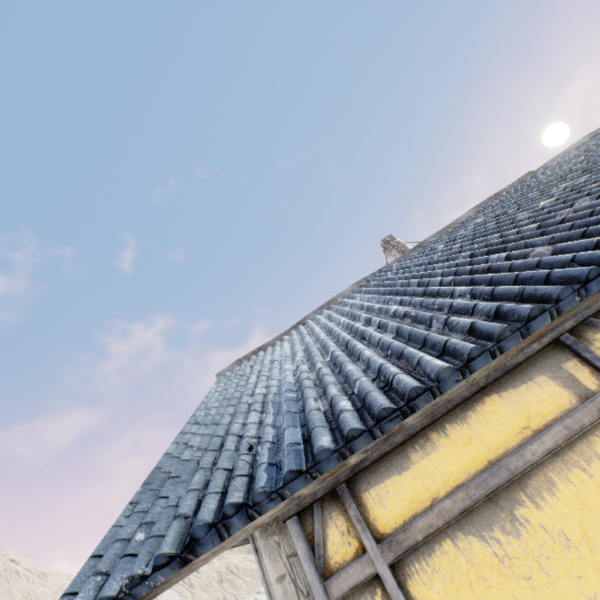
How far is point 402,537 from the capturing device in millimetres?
1717

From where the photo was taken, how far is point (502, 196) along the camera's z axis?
5824 millimetres

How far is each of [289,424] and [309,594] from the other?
3.03 feet

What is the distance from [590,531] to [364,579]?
47.0 inches

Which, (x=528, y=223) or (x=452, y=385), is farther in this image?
(x=528, y=223)

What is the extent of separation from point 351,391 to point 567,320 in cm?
144

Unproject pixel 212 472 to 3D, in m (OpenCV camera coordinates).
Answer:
(-0.63, 1.23, 2.14)

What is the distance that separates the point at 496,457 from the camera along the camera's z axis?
1802 millimetres

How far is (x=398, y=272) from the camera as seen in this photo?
15.9ft

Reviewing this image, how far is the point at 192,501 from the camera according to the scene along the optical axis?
6.00 ft

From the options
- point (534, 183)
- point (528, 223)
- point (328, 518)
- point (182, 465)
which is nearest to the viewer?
point (328, 518)

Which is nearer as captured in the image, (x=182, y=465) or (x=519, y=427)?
(x=519, y=427)

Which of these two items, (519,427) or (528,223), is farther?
(528,223)

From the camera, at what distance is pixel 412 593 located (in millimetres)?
1608

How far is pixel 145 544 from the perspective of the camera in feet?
5.42

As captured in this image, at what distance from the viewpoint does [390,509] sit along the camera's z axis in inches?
71.9

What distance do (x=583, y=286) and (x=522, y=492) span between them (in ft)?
3.88

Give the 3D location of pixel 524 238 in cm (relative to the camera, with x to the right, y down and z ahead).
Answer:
(205, -56, 274)

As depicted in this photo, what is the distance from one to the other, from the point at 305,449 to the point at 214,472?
0.72 m

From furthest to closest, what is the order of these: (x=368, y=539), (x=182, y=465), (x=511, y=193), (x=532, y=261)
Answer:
(x=511, y=193) → (x=182, y=465) → (x=532, y=261) → (x=368, y=539)

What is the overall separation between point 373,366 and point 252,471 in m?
1.03

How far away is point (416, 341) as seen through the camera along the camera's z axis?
212 cm

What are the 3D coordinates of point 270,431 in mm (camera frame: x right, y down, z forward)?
(-208, 930, 2117)
